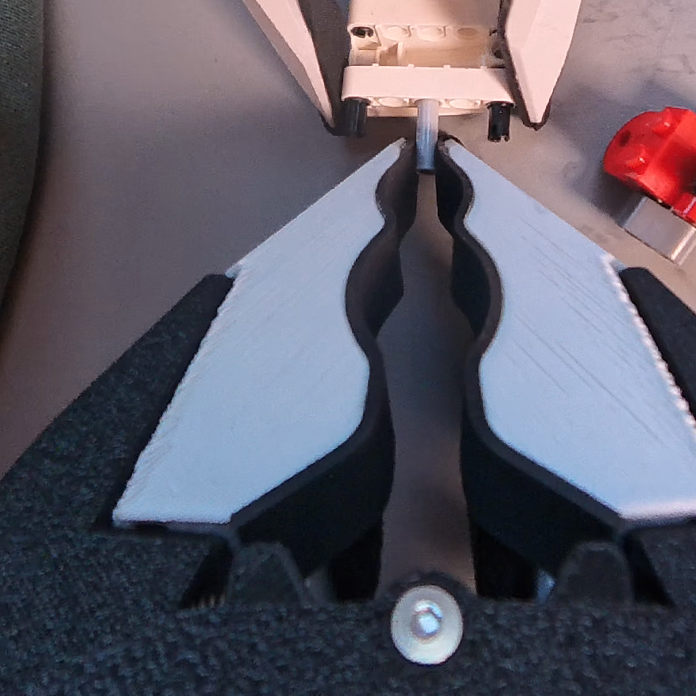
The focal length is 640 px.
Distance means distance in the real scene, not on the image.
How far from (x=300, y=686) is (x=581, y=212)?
4.42 inches

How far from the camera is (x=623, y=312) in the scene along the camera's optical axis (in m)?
0.085

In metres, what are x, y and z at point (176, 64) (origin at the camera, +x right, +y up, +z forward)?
(-0.047, 0.079, 0.170)

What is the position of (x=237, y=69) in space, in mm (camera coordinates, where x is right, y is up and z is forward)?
(-29, 75, 164)

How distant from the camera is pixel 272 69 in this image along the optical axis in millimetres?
160

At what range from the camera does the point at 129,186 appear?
180mm

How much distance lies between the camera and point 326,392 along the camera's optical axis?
0.080m

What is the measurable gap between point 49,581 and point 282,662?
25mm

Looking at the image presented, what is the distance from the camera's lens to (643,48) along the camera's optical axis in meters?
0.125

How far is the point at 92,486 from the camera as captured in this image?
0.075m

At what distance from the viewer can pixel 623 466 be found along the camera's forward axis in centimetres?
6.9

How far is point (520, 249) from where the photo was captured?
0.097m

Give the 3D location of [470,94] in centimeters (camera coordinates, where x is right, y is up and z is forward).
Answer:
(2.7, 5.6, 12.9)

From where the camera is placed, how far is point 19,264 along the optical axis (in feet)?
0.650
